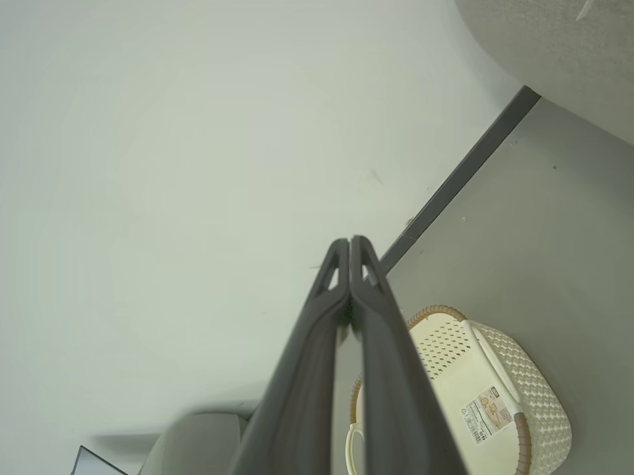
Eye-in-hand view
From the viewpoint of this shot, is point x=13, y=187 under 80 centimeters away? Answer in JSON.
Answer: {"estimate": true}
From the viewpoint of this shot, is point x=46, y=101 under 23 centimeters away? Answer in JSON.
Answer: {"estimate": false}
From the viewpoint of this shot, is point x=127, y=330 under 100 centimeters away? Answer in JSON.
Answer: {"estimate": true}
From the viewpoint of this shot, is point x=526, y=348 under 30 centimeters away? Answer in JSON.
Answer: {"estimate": false}
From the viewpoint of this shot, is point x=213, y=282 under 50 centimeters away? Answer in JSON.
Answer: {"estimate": false}
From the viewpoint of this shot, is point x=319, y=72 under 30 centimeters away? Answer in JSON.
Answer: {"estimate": false}
